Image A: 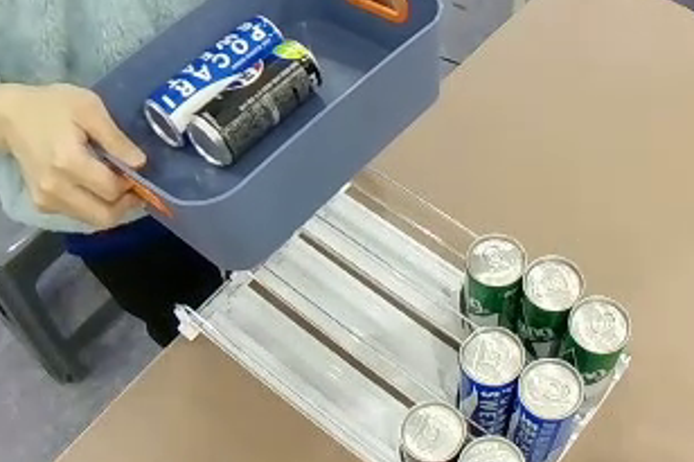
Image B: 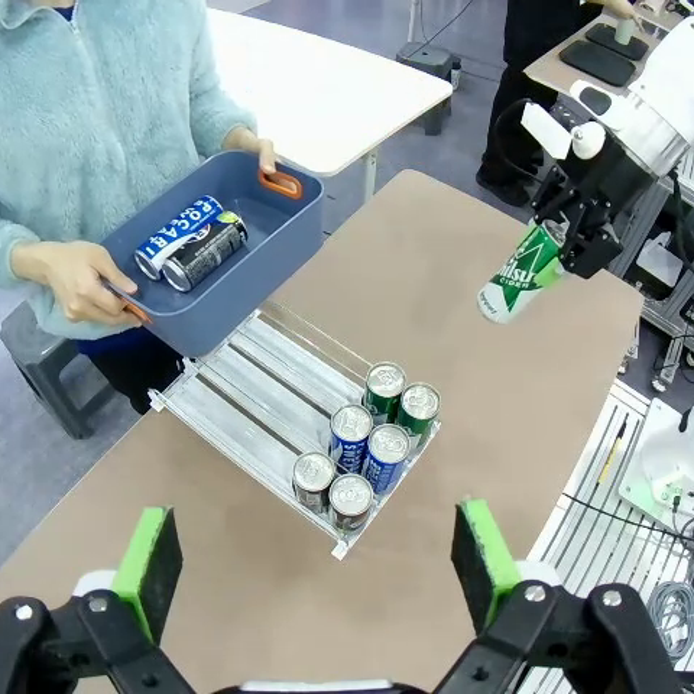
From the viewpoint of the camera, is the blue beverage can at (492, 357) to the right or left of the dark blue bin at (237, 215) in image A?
right
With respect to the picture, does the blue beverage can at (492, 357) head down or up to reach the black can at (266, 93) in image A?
up
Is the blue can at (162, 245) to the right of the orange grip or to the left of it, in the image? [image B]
left
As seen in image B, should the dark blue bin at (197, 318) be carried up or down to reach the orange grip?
up
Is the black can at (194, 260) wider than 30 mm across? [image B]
Yep.
